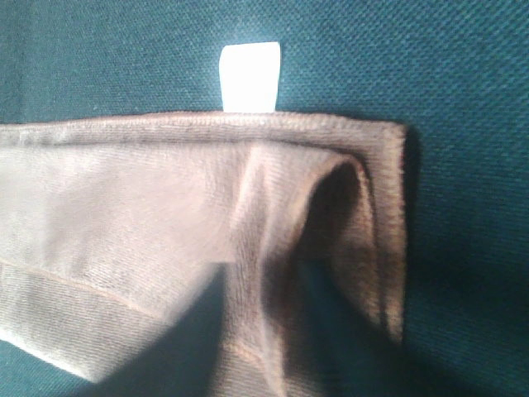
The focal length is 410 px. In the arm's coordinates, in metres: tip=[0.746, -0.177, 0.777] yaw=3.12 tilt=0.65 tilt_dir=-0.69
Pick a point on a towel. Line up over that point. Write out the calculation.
Towel: at (126, 210)
Spot straight below the gripper: (305, 274)
Offset right in the picture ≈ -0.073 m
Offset up in the picture ≈ 0.021 m
Picture right, in the arm's axes = (cos(yaw), sin(yaw)) = (cos(3.12), sin(3.12)) = (-1.000, 0.022)
Picture up, in the arm's axes = (-sin(yaw), cos(yaw)) = (-0.022, -1.000)
Move = offset right * picture right + offset up * picture up = -0.073 * (-1.000, 0.022) + 0.021 * (-0.022, -1.000) = (0.073, -0.023) m
Goal = tip + move = (0.746, -0.177) + (0.073, -0.023) = (0.819, -0.200) m
Distance to move = sqrt(0.073^2 + (-0.023)^2) = 0.077 m
Lined up already (within 0.02 m)? 0.077 >= 0.02, so no
